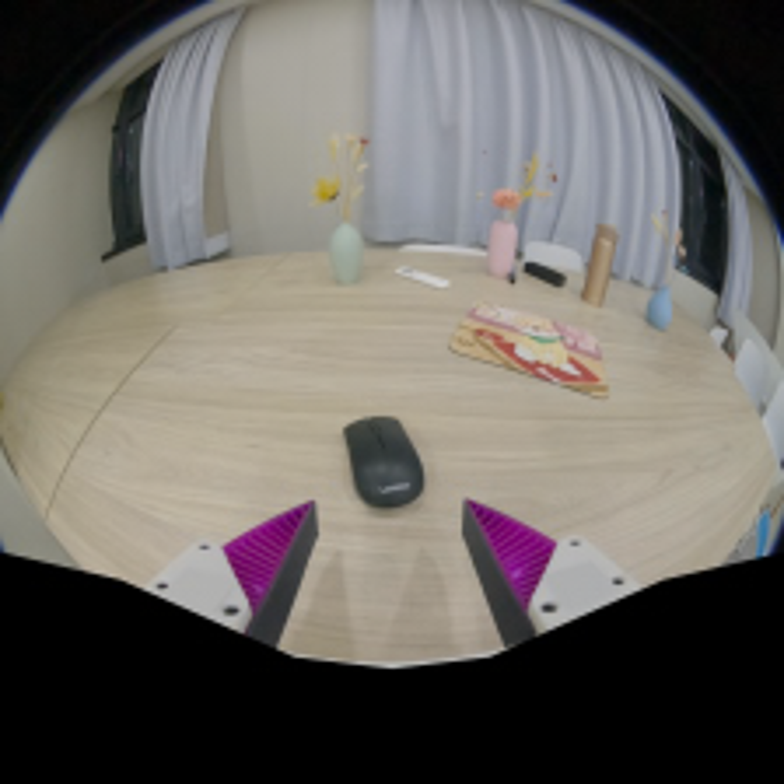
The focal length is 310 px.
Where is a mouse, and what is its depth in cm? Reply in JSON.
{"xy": [386, 463], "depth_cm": 24.6}
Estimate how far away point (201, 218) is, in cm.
93.6
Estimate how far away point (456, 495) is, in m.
0.259
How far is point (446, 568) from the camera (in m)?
0.206
